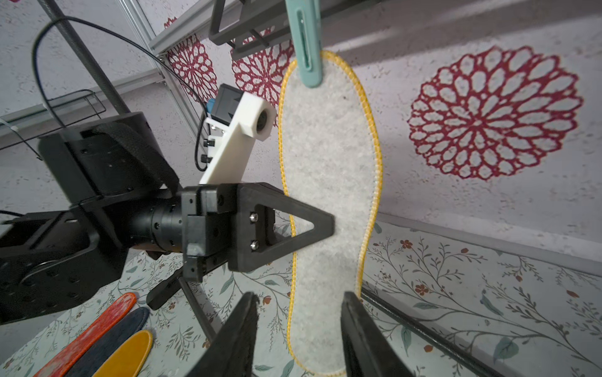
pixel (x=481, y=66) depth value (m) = 0.254
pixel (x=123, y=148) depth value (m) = 0.164
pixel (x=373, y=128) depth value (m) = 0.130
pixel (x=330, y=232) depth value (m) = 0.156
